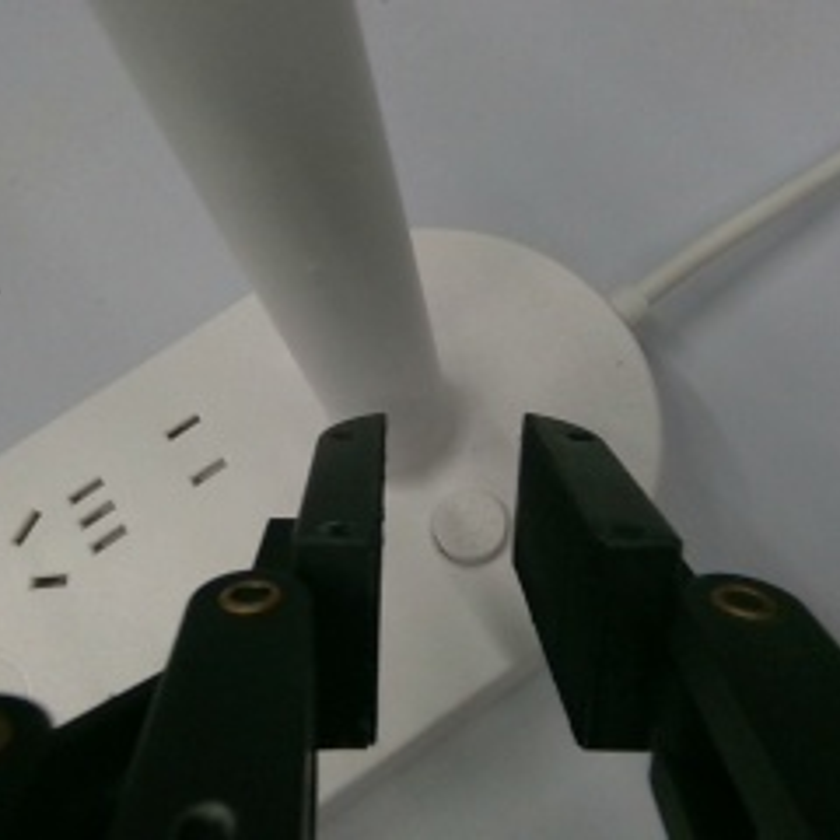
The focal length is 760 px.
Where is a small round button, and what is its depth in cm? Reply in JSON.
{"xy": [470, 523], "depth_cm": 14.1}
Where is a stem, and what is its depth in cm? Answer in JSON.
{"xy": [285, 176], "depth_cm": 7.7}
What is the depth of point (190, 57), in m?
0.065
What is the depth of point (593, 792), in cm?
14.8
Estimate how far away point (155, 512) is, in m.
0.156
